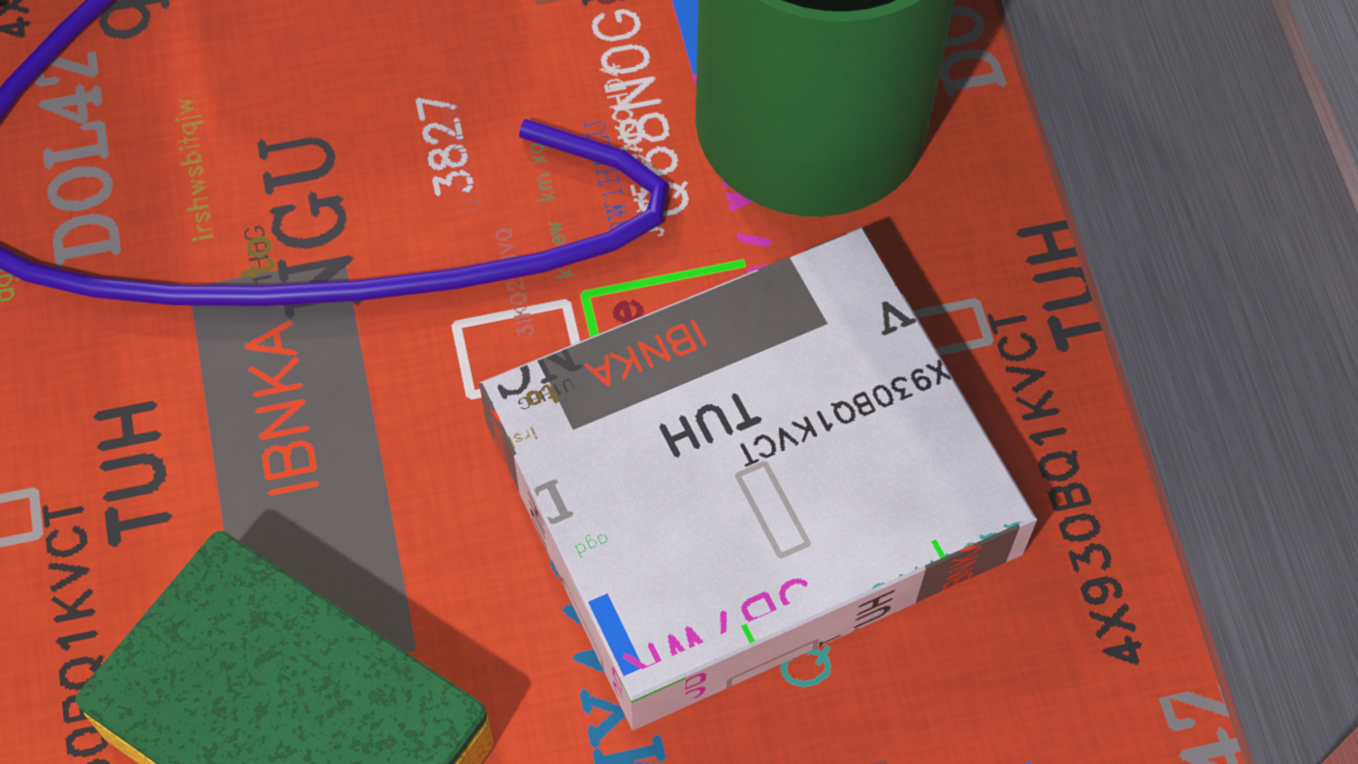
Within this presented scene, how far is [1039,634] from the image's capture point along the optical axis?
0.54 metres

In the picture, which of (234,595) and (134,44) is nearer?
(234,595)

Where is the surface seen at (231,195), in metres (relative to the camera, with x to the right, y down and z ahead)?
(-0.131, -0.054, 0.603)

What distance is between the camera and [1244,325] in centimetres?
57.8

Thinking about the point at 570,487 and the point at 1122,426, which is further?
the point at 1122,426

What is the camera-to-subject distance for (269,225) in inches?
23.54

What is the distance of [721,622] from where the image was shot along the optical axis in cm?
51.6

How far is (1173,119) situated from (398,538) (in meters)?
0.26

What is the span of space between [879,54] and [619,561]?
14.7 cm

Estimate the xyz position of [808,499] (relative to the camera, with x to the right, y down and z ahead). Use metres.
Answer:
(0.033, 0.030, 0.532)

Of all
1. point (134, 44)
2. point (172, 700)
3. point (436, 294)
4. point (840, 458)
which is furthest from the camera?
point (134, 44)

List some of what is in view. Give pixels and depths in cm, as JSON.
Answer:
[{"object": "sponge", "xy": [272, 679], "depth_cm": 50.5}]

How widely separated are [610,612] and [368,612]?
7.0cm

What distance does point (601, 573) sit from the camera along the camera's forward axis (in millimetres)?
522

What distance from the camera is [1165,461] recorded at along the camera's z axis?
558 millimetres

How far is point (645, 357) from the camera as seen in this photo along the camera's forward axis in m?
0.55

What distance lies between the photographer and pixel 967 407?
544mm

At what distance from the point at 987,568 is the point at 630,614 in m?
0.10
